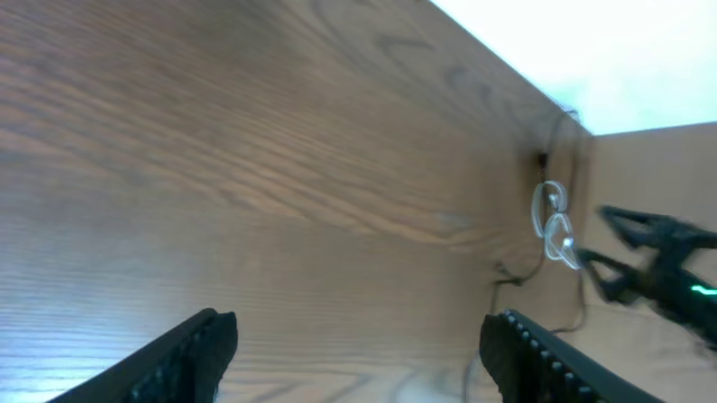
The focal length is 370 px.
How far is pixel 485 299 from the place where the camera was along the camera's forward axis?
623 millimetres

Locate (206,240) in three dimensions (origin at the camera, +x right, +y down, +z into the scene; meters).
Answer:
(-0.145, 0.036, 0.342)

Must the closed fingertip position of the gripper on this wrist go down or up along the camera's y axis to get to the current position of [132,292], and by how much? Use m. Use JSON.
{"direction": "down", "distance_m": 0.043}

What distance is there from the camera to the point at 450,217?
0.563 metres

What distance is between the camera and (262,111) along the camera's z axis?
1.231 feet

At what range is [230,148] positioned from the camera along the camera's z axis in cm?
35.5

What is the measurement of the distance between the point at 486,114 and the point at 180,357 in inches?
24.61

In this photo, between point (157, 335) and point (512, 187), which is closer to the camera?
point (157, 335)

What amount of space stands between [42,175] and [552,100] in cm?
83.8

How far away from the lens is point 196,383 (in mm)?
82

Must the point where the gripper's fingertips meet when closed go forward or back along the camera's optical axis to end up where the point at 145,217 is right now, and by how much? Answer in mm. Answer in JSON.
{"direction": "forward", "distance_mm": 216}

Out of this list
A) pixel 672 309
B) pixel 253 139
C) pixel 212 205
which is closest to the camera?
pixel 212 205

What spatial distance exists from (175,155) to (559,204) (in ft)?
2.492

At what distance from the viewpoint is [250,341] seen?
1.212 feet

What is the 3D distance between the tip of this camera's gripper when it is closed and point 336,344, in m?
0.367

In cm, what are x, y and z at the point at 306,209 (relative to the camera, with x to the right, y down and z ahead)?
(-6.1, 0.9, 40.8)

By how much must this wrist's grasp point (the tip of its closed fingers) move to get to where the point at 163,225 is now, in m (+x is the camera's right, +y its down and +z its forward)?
(-0.174, -0.013, 0.224)

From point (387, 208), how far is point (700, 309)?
14.70 inches

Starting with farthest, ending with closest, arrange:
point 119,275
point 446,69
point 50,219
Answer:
point 446,69, point 119,275, point 50,219

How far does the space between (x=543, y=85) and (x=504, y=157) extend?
191 millimetres

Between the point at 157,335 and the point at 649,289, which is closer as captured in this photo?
the point at 157,335

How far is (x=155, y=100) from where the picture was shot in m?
0.315

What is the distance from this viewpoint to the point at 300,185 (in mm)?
403

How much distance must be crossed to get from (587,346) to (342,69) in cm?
82.5

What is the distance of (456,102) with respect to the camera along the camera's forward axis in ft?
1.865

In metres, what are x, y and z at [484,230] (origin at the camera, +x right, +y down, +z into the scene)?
(0.210, 0.048, 0.618)

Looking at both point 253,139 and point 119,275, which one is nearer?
point 119,275
